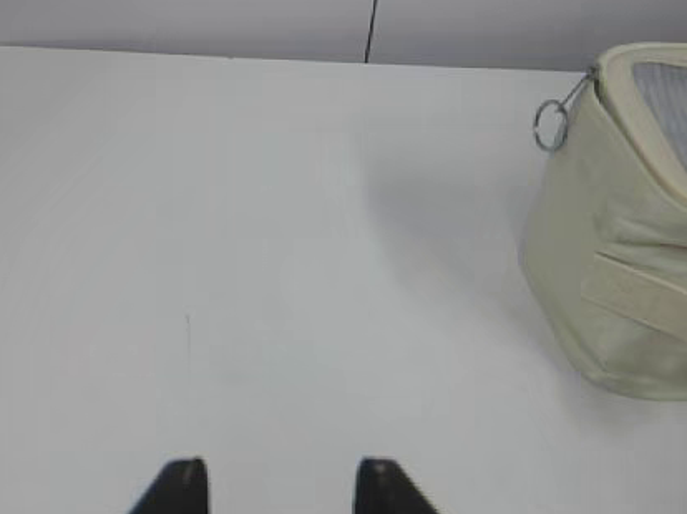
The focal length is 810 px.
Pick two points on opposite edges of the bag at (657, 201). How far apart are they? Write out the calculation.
Real size ≈ 20.2 cm
Edges: (657, 45), (657, 398)
Size in pixels = 398 − 45 = 353 px
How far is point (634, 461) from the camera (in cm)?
44.0
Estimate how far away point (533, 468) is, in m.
0.434
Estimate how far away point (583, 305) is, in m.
0.469
